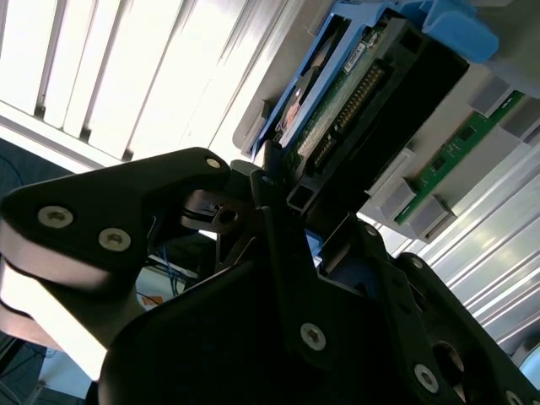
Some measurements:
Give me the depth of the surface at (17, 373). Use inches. About 70.5in.
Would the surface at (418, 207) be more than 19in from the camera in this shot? No
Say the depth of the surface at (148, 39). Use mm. Estimated at 249mm.
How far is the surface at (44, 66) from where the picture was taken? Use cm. Around 26.2cm.
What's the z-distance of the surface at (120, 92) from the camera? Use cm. Around 27.2cm.
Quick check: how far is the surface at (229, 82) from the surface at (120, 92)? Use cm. Best guess: 9.1cm.
